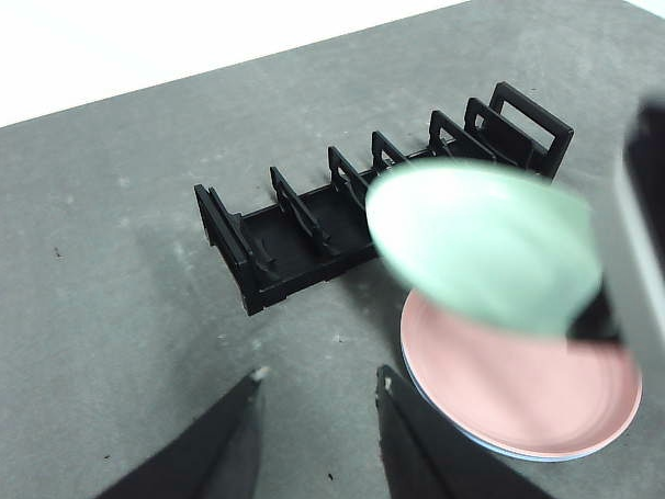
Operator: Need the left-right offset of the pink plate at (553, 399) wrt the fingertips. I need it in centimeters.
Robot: 19.6 centimeters to the right.
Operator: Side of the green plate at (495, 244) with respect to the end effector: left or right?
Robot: Right, as far as I can tell.
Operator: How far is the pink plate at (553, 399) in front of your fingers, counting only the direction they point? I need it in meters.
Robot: 0.254 meters from the fingertips.
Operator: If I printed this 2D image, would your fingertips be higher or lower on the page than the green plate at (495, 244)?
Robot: The fingertips are lower in the 2D image.
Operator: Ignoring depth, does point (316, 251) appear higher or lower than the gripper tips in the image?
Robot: In the image, point (316, 251) appears higher than the gripper tips.
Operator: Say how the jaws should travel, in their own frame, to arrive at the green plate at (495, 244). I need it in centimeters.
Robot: Go 12.6 centimeters to the right, 4.3 centimeters down and 24.3 centimeters forward.
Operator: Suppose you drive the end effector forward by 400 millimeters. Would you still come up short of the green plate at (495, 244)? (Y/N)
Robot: N
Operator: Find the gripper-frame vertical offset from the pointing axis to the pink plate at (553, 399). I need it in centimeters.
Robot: The up/down offset of the pink plate at (553, 399) from the tool axis, in the gripper's frame, is 18.7 centimeters down.
